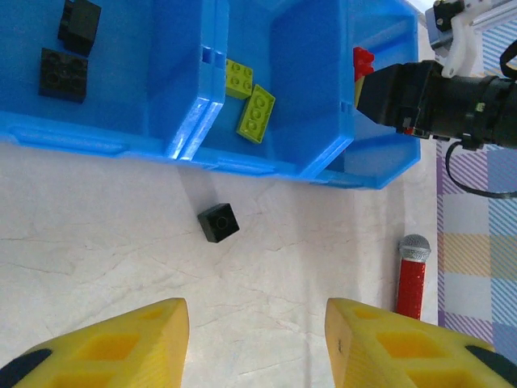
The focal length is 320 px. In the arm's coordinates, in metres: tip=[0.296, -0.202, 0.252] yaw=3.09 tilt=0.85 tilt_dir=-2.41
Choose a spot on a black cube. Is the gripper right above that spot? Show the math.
Black cube: pixel (218, 221)
Going straight down, the gripper lands at: (87, 259)
Error right in the picture: about 0.117 m
Error up in the picture: about 0.033 m
Picture right, in the arm's axes = (cos(yaw), sin(yaw)) = (cos(3.09), sin(3.09)) = (-0.999, 0.052)
Picture up, in the arm's axes = (-sin(yaw), cos(yaw)) = (-0.052, -0.999)
Move = error right * picture right + error up * picture up = 0.117 * (-0.999, 0.052) + 0.033 * (-0.052, -0.999) = (-0.119, -0.027) m
New position = tip + move = (0.296, -0.202) + (-0.119, -0.027) = (0.177, -0.229) m
Length of the move = sqrt((-0.119)^2 + (-0.027)^2) = 0.122 m
Lined up (within 0.02 m)? 0.122 >= 0.02, so no
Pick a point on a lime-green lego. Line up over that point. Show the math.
Lime-green lego: pixel (255, 116)
Going straight down, the gripper lands at: (87, 259)
Error right in the picture: about 0.170 m
Error up in the picture: about 0.158 m
Picture right, in the arm's axes = (cos(yaw), sin(yaw)) = (cos(3.09), sin(3.09)) = (-0.999, 0.052)
Picture up, in the arm's axes = (-sin(yaw), cos(yaw)) = (-0.052, -0.999)
Move = error right * picture right + error up * picture up = 0.170 * (-0.999, 0.052) + 0.158 * (-0.052, -0.999) = (-0.178, -0.149) m
New position = tip + move = (0.296, -0.202) + (-0.178, -0.149) = (0.118, -0.351) m
Length of the move = sqrt((-0.178)^2 + (-0.149)^2) = 0.232 m
Lined up before moving (within 0.02 m)? 0.232 >= 0.02, so no
